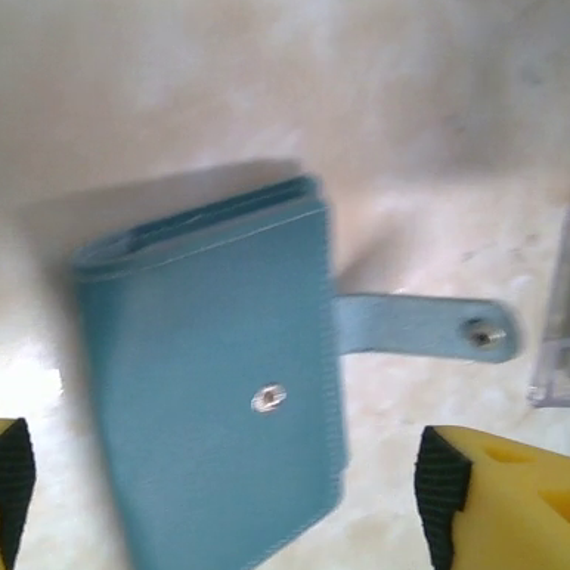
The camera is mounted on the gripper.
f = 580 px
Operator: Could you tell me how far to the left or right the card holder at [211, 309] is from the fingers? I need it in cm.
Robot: Left by 0.3 centimetres
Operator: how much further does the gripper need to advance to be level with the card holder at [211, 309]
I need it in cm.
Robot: ~5.1 centimetres
